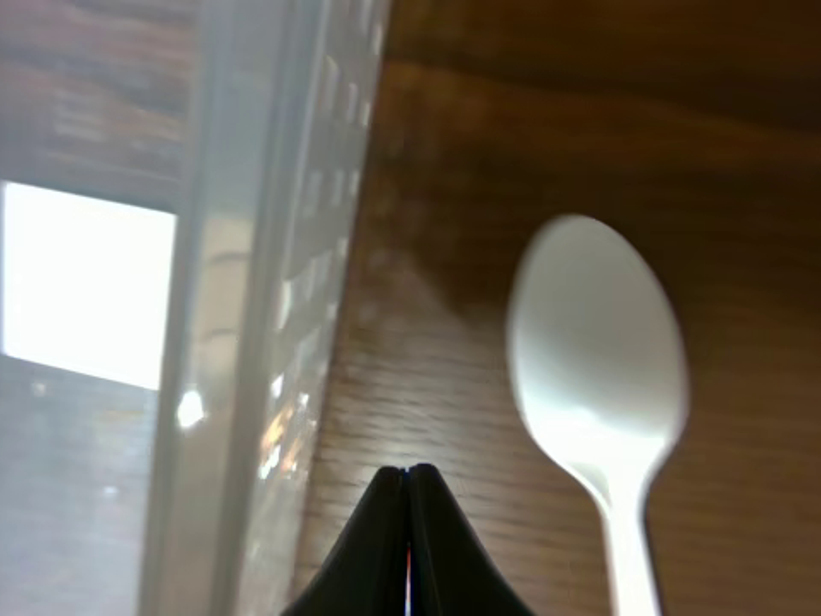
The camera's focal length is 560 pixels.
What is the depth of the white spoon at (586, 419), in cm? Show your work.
Physical size ≈ 3.7 cm
Endpoints: (528, 429), (687, 402)
Size in the image = √((687 - 528)² + (429 - 402)²) = 161 px
Depth = focal length · physical size / size in the image = 560 · 3.7 / 161 = 12.9 cm
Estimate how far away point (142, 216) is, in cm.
13.3
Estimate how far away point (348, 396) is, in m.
0.138
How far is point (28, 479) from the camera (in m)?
0.153
